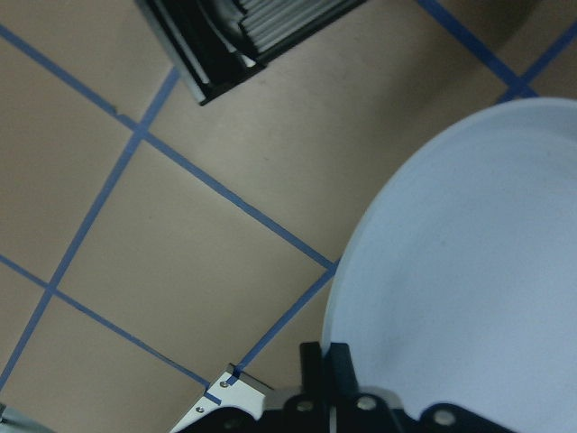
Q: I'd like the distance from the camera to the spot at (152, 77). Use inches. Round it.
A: 15 in
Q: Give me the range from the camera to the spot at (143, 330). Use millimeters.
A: 509 mm
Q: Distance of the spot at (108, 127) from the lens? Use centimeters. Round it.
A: 40 cm
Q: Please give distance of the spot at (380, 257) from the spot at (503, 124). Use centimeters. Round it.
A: 8 cm
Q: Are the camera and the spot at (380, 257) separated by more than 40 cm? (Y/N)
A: N
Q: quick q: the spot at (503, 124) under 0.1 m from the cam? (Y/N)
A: N
